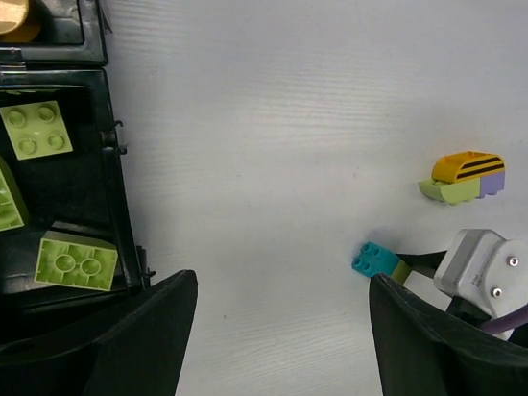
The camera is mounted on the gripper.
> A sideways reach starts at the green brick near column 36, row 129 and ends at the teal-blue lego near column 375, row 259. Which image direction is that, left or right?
right
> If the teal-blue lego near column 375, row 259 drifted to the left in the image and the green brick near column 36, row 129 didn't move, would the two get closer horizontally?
yes
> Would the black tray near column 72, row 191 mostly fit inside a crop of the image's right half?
no
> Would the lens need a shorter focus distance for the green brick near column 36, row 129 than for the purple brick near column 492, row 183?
yes
